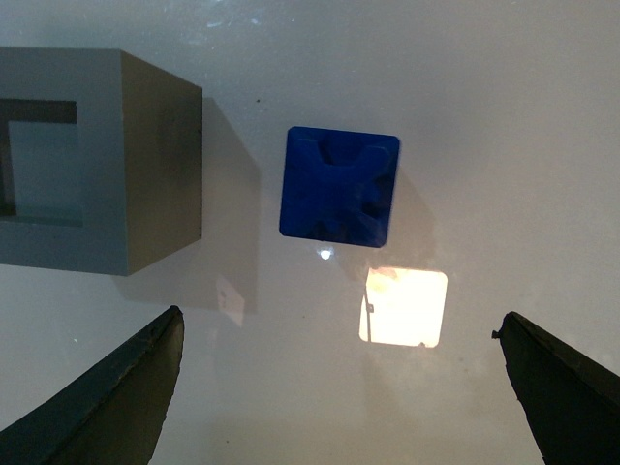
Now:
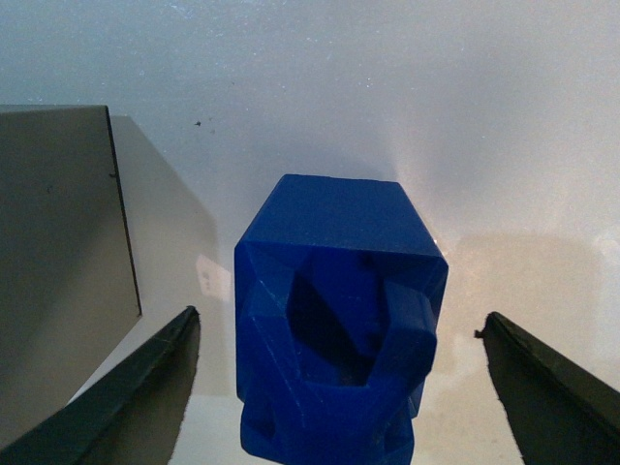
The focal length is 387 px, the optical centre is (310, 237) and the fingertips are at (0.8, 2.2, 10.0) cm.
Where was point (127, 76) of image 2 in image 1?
[216, 71]
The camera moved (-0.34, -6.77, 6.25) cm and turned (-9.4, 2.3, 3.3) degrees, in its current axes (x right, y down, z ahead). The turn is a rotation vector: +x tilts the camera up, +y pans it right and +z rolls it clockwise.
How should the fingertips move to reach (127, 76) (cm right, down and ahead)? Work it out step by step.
Match in image 1: (216, 71)
Lens distortion: small
Without the rotation = (216, 71) rotated by (9.4, -2.3, -3.3) degrees = (178, -6)
Disparity in y = -6 − 76 = -82 px
Pixels from centre = -6 − 237 = -243 px
Depth = (focal length × move down − pixels from centre × move ahead) ÷ disparity = (387 × (-6.77) − (-243) × 6.25) ÷ (-82) = (-2619.99 − (-1518.75)) ÷ (-82) = -1101.24 ÷ (-82) = 13.4 cm
Right of the camera = (x − centre x) × depth ÷ focal length = (127 − 310) × 13.4 ÷ 387 = -6.3 cm
Down from the camera = (y − centre y) × depth ÷ focal length = (76 − 237) × 13.4 ÷ 387 = -5.6 cm
Offset = (right, down, depth) − fingertips = (-6.3, -5.6, 13.4) − (0.8, 2.2, 10.0) = (-7.1, -7.8, 3.4) cm
Between the fingers? no
